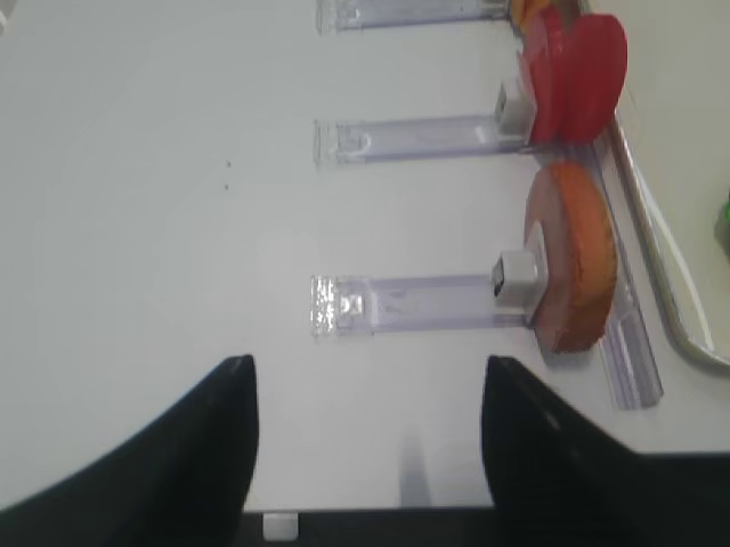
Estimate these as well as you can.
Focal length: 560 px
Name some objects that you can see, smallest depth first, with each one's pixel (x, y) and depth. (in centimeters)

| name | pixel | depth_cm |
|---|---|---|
| orange round sponge | [572, 316] | 24.7 |
| white plastic block | [520, 277] | 29.1 |
| clear plastic strip | [629, 358] | 30.2 |
| red round object | [597, 45] | 31.5 |
| red round object | [544, 56] | 32.7 |
| clear plastic strip | [349, 305] | 33.7 |
| white plastic block | [516, 111] | 36.0 |
| beige tray | [668, 133] | 37.8 |
| clear plastic strip | [338, 143] | 39.9 |

